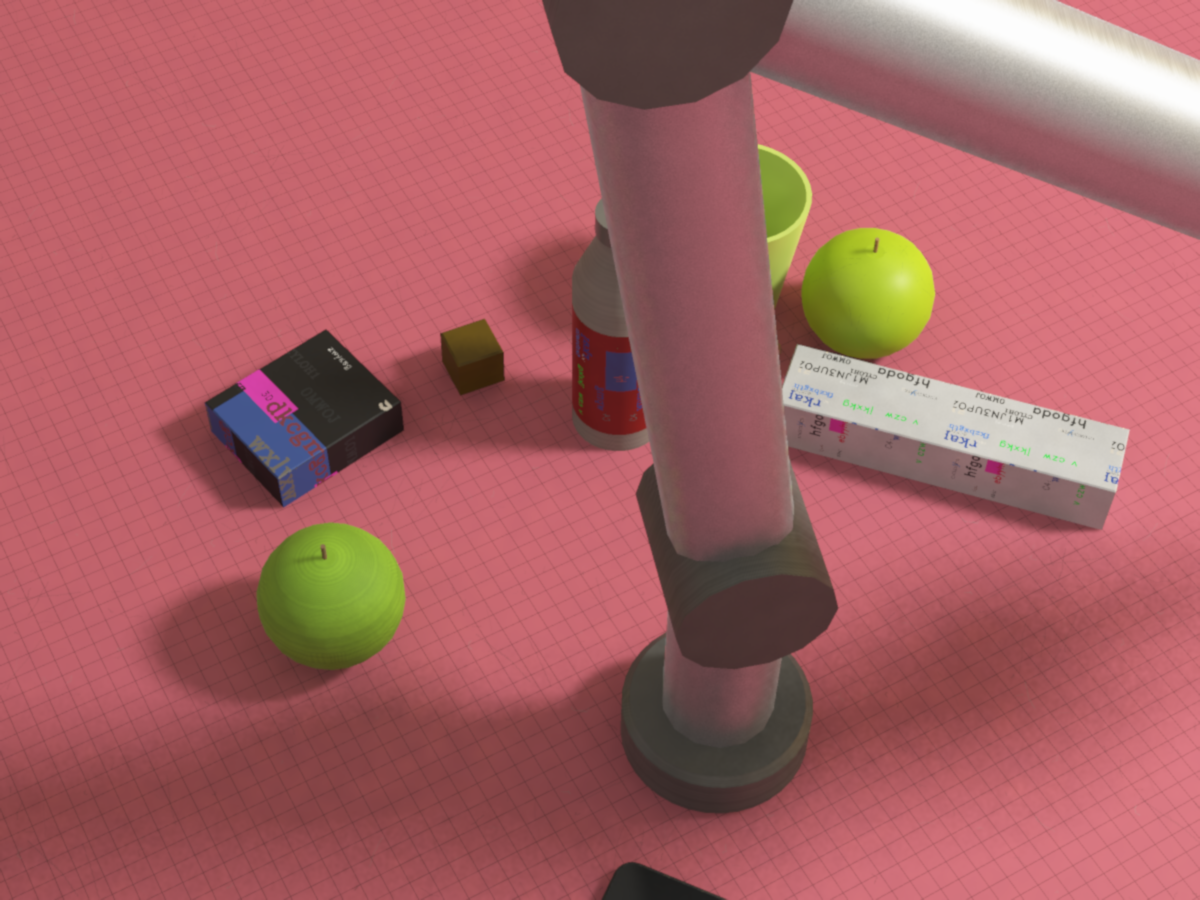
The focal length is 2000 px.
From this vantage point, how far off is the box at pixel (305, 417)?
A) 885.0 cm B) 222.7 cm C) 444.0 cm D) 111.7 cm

D)

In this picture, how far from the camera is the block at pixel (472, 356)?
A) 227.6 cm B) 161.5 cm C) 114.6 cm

C)

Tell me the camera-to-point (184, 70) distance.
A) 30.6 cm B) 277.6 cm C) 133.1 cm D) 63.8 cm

C)

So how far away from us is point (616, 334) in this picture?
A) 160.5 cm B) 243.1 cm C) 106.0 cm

C)

